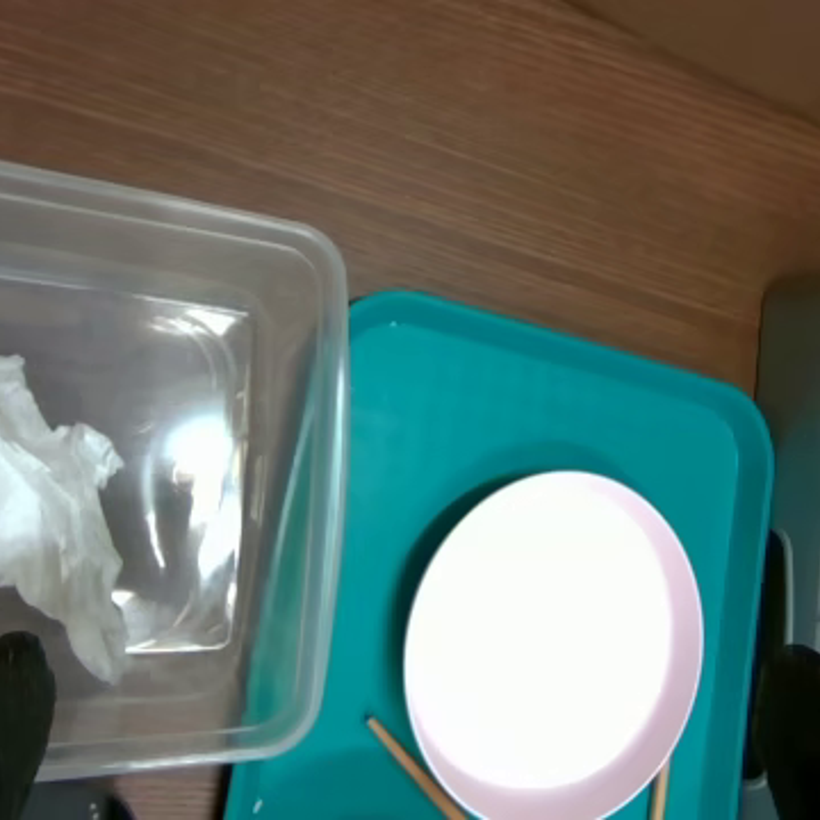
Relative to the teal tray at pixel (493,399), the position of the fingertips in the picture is lower.
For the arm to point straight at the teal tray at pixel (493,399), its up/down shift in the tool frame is 10.0 cm down.
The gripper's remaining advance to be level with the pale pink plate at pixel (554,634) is 24.3 cm.
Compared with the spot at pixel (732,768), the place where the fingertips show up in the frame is higher.
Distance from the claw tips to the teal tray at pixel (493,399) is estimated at 31.7 cm.
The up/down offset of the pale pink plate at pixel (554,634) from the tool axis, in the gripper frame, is 21.8 cm down.
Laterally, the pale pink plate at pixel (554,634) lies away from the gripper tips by 8.1 cm right.
